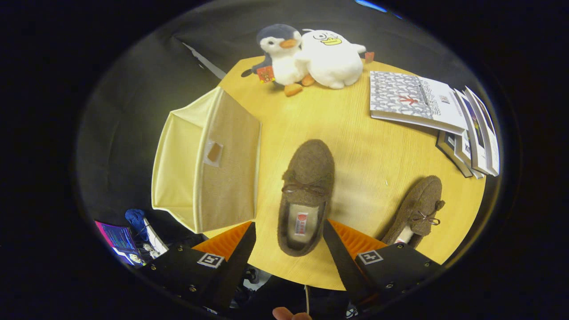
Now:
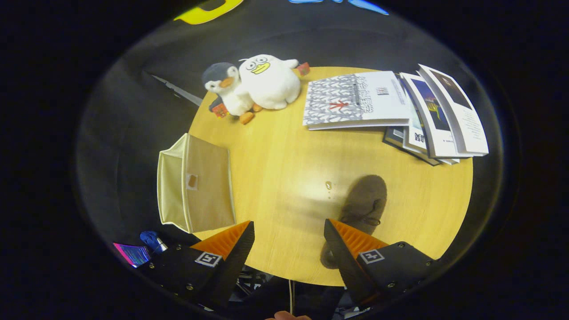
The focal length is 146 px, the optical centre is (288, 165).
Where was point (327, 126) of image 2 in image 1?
[394, 117]
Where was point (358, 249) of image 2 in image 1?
on the gripper
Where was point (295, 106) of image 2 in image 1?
[354, 90]
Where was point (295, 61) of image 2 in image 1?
[363, 47]
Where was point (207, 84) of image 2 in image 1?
[264, 40]
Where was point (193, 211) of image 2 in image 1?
[207, 198]
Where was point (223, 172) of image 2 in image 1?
[253, 149]
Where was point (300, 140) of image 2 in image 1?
[361, 126]
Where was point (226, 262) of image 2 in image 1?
on the gripper
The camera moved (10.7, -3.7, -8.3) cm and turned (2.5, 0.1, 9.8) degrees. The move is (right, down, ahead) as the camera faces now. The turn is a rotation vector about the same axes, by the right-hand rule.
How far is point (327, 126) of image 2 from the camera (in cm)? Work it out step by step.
In image 1: (394, 117)
Lens distortion: too large to triangulate
Depth ~ 30.4 cm
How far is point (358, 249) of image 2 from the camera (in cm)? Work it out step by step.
In image 1: it moves with the camera, so can't triangulate
Depth ~ 7.8 cm
